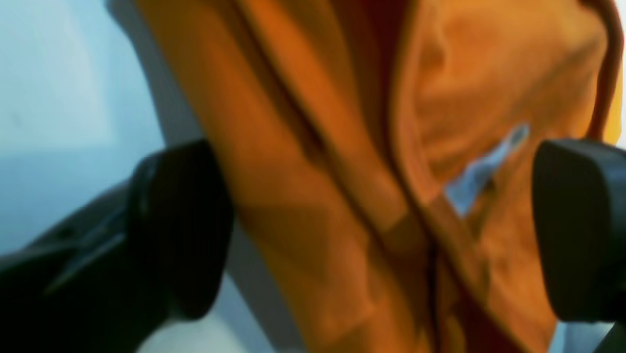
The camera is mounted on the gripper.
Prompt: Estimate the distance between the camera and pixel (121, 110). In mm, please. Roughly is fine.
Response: 104 millimeters

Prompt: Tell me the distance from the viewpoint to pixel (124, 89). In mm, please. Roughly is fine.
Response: 105 millimeters

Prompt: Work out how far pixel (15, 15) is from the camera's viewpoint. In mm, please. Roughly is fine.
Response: 95 millimeters

